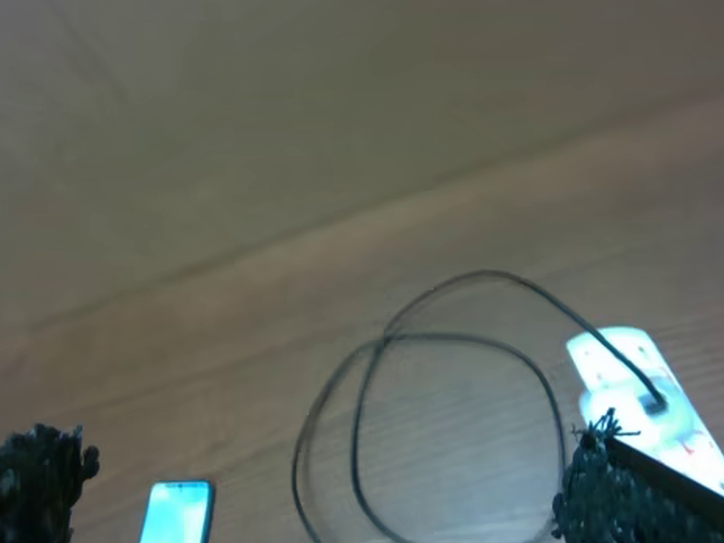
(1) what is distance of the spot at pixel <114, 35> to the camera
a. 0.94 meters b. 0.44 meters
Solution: b. 0.44 meters
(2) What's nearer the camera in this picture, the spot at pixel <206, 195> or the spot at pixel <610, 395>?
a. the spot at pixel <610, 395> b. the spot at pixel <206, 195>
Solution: a. the spot at pixel <610, 395>
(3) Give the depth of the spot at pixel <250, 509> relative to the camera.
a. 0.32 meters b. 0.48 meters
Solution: b. 0.48 meters
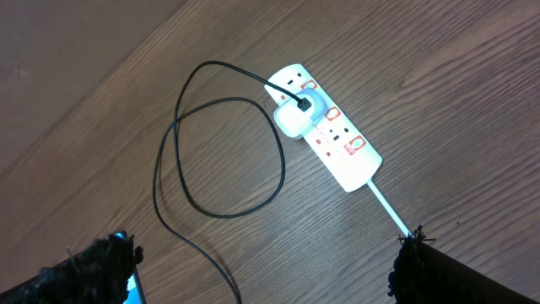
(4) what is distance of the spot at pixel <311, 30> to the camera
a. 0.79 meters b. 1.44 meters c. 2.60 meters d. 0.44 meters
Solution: d. 0.44 meters
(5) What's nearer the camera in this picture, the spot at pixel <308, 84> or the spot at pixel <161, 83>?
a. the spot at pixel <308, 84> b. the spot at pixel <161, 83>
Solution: a. the spot at pixel <308, 84>
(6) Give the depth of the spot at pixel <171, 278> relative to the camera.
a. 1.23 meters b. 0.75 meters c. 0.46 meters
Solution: c. 0.46 meters
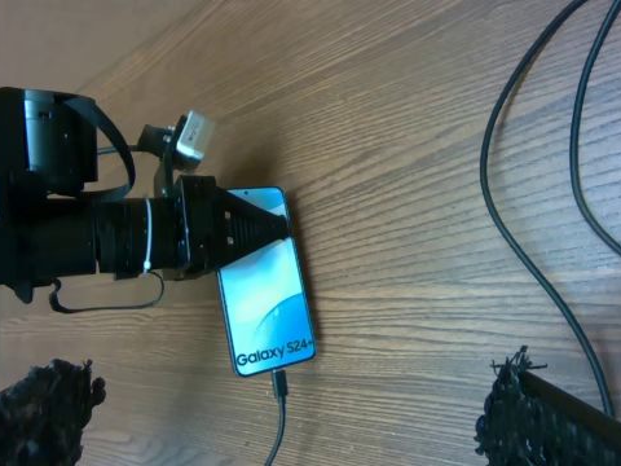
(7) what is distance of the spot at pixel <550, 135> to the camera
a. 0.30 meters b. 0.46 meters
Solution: a. 0.30 meters
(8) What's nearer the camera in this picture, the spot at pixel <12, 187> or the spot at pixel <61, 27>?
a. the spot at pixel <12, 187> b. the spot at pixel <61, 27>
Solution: a. the spot at pixel <12, 187>
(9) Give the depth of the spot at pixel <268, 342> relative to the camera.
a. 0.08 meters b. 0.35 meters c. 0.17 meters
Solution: b. 0.35 meters
